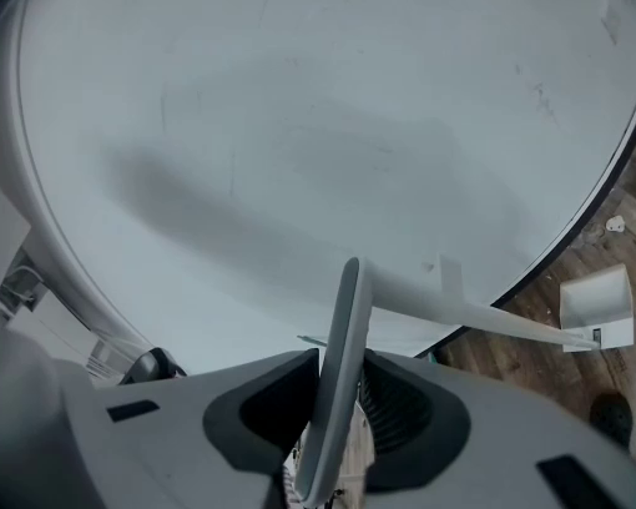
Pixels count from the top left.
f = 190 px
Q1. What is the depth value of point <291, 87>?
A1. 0.243 meters

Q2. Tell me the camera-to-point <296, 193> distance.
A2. 0.371 meters

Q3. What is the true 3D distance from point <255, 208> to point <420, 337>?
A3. 0.860 meters

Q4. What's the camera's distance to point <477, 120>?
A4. 0.219 meters

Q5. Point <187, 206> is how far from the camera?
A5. 0.416 meters

